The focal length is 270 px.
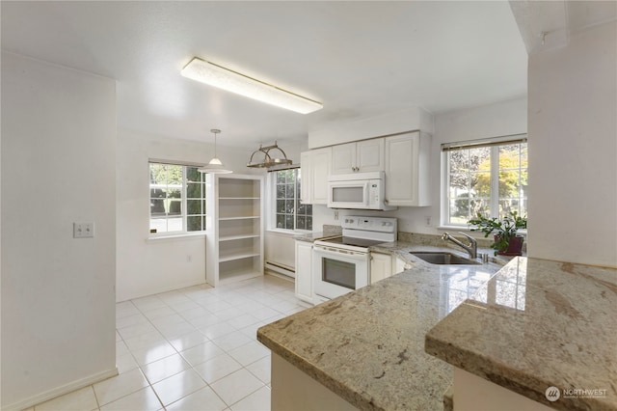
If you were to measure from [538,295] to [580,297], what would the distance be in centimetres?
11

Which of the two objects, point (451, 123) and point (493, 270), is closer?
point (493, 270)

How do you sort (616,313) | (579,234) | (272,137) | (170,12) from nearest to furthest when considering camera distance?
(616,313)
(579,234)
(170,12)
(272,137)

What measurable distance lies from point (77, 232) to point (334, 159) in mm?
2645

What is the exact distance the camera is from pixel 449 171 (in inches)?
118

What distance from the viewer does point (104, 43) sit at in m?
1.65

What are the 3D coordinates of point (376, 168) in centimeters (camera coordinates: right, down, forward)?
(78, -43, 309)

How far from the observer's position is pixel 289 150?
4586 millimetres

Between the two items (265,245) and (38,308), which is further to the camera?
(265,245)

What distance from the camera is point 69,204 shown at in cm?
193

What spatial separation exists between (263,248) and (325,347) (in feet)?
14.1

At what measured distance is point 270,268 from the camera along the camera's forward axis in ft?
16.5

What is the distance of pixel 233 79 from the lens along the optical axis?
204 centimetres

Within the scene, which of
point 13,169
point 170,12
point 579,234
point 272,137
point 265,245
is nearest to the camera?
point 579,234

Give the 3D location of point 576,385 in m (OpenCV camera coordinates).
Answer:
(0.36, 0.24, 0.36)

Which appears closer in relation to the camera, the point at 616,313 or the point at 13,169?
the point at 616,313

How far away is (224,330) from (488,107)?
11.6ft

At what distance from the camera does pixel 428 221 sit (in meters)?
3.05

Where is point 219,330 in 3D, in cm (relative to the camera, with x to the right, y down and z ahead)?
(-96, 134, 289)

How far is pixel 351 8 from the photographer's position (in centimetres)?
134

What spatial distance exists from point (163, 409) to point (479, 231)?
3.05 meters

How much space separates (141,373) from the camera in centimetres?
216

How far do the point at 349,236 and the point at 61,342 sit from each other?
294 cm
